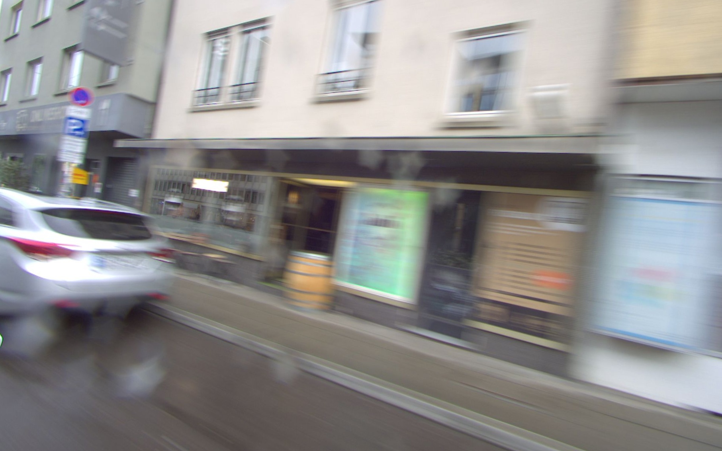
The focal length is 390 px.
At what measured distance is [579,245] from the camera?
15.9 feet

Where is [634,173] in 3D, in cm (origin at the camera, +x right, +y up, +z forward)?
(330, 60, 468)

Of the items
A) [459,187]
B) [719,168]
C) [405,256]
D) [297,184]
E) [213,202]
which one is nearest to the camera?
[719,168]

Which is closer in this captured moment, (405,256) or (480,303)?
(480,303)

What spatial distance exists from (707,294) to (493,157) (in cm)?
274

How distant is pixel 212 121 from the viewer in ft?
32.1

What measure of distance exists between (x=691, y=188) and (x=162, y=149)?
991cm

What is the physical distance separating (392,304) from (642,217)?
3.48 m

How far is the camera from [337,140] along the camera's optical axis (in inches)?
246

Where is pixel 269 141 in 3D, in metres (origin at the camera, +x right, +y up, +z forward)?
(-1.66, 1.46, 7.19)

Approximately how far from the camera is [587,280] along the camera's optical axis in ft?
15.3

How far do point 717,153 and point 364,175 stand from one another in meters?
4.67

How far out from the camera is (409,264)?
6.13 metres

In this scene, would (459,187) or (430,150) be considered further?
(459,187)

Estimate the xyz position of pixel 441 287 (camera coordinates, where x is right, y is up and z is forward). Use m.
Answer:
(1.27, -0.95, 6.13)

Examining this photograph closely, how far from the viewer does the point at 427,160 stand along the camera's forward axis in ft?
19.2

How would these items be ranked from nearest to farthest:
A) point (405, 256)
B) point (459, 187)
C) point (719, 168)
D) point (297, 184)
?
1. point (719, 168)
2. point (459, 187)
3. point (405, 256)
4. point (297, 184)

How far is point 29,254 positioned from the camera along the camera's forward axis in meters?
4.07

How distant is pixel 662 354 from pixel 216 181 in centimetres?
890

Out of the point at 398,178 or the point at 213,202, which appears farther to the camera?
the point at 213,202

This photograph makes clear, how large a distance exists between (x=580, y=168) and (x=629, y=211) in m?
0.74

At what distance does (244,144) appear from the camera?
24.8 ft

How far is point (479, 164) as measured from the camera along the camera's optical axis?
5551mm
